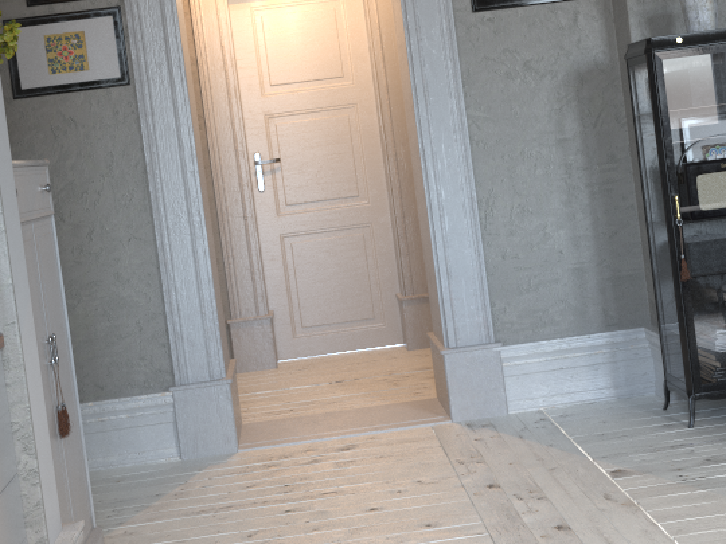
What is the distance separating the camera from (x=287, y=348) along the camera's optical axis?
703cm

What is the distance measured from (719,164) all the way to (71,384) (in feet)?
8.10

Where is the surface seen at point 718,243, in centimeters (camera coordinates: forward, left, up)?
(449, -132, 11)

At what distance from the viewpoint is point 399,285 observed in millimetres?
6984

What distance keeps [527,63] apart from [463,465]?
5.62 feet

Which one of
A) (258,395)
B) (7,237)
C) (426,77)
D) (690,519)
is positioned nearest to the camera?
(7,237)

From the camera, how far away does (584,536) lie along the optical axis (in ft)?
11.6

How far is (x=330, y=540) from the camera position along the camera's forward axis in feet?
12.4

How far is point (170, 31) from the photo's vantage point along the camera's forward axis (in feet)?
16.0

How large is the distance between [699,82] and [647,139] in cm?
30

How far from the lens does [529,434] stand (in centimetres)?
473

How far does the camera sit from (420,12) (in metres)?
4.92

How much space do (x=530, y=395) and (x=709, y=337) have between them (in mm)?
882

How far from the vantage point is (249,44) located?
6.84m

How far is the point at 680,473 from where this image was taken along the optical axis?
401 centimetres

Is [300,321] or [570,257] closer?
[570,257]

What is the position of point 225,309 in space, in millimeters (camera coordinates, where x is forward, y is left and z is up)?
(6818, 788, -213)

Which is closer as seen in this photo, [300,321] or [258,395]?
[258,395]

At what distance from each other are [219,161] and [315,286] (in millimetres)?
933

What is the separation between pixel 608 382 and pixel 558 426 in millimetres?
430

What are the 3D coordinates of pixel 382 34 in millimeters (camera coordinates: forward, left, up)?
(6716, -111, 1356)

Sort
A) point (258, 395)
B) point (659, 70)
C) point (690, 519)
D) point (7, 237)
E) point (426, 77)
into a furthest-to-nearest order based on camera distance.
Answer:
point (258, 395), point (426, 77), point (659, 70), point (690, 519), point (7, 237)

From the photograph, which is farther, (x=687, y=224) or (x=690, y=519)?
(x=687, y=224)
